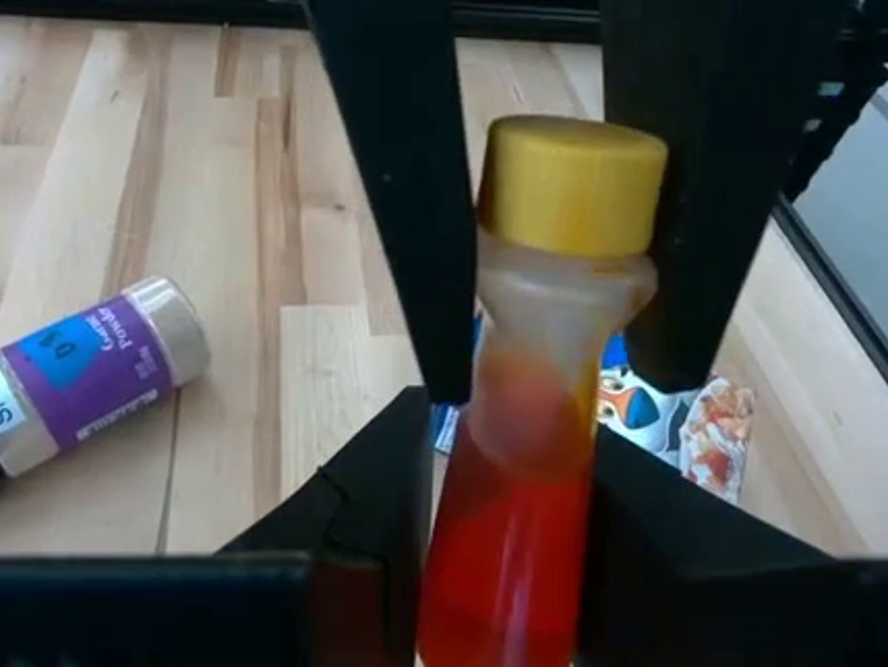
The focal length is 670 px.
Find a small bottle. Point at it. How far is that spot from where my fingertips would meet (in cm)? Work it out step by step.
Where the fingertips would meet: at (480, 417), depth ≈ 11.0 cm
Small bottle: at (23, 400), depth ≈ 24.1 cm
Ahead = object depth - fingertip depth = 24.1 - 11.0 = 13.1 cm
Right of the fingertips ≈ -15.2 cm
Down from the fingertips ≈ 1.7 cm
Total distance = √(ahead² + right² + down²) = √(13.1² + (-15.2)² + 1.7²) = 20.1 cm
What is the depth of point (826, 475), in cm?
31.4
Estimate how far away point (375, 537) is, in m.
0.062
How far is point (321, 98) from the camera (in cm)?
46.1
